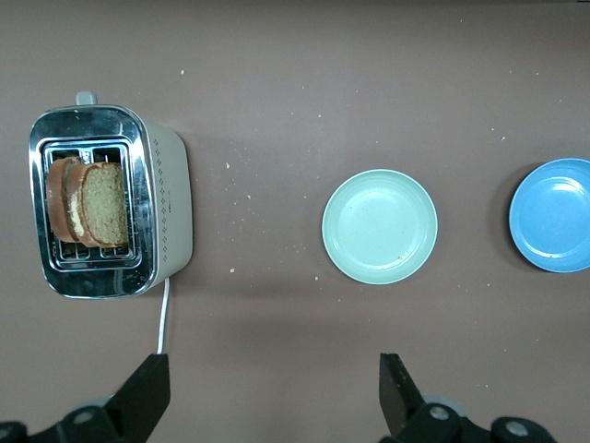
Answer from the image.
Query: Width of the bread slice @ column 95, row 184 greater than 100 millimetres?
Result: No.
Query: Where along the depth axis is the toaster @ column 90, row 131, counting from the camera? In millimeters, please. A rough figure will do. Don't use digits.
Result: Four hundred forty-two millimetres.
Query: I'm curious how long the bread slice @ column 95, row 184 is. In millimeters, please. A rough figure will do. Don't use digits.
Result: One hundred millimetres.
Query: How far into the scene is the bread slice @ column 95, row 184, counting from the camera? In millimeters, please. A rough figure will do. Don't use digits.
Result: Four hundred twenty-seven millimetres.
